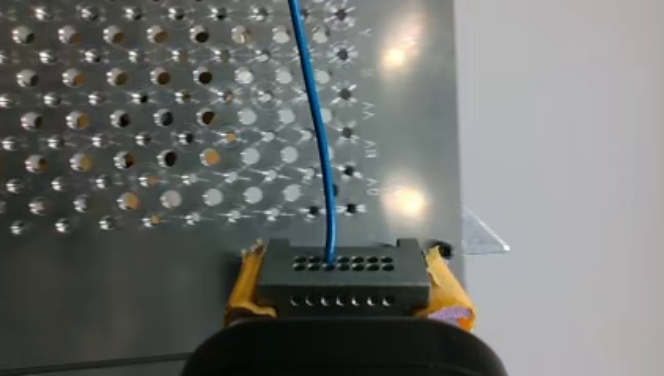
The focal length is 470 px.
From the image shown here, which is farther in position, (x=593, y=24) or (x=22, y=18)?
(x=593, y=24)

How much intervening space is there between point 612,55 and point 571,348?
18.1cm

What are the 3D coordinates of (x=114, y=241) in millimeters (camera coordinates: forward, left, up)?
(233, 107, -26)

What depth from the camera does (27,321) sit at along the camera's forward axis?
22.8cm

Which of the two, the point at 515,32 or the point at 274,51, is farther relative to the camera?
the point at 515,32

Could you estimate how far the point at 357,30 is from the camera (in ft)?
0.814

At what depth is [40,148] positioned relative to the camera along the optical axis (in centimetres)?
22.7

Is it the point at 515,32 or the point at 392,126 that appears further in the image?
the point at 515,32

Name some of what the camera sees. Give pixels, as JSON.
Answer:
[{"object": "blue cable", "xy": [320, 125]}, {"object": "black multi-hole connector", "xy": [345, 266]}]

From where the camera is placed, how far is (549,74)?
0.279 m

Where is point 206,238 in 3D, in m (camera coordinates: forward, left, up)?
(0.239, 0.063, -0.025)

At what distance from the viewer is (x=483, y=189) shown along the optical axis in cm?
27.7

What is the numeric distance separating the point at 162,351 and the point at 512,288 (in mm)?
199

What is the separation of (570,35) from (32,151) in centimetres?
29.4

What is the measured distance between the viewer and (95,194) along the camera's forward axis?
231 millimetres

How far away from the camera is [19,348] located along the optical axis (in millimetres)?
227

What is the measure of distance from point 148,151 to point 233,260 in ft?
0.223

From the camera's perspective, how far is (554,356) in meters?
0.294
